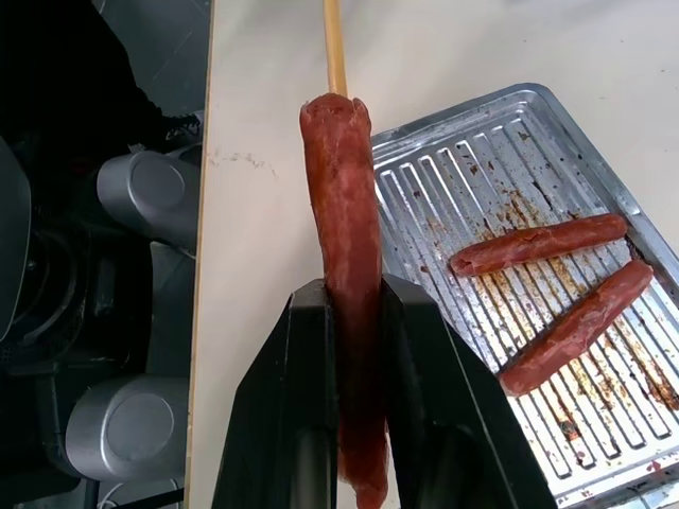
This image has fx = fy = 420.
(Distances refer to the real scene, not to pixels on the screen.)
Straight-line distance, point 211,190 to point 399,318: 22 cm.
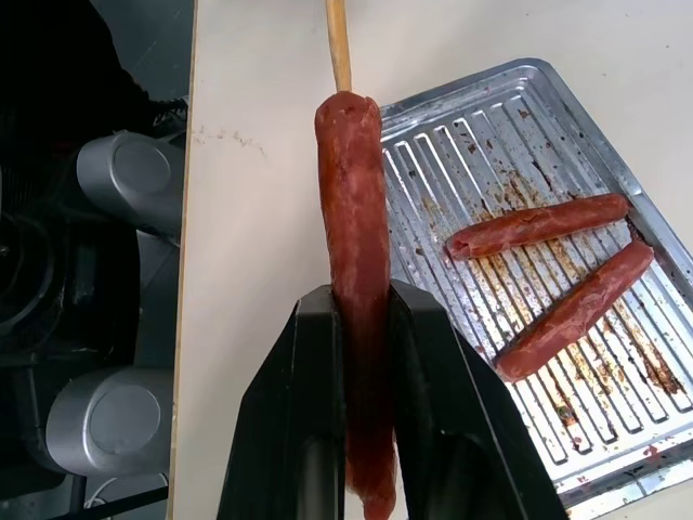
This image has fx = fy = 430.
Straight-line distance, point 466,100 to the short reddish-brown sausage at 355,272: 20 cm.
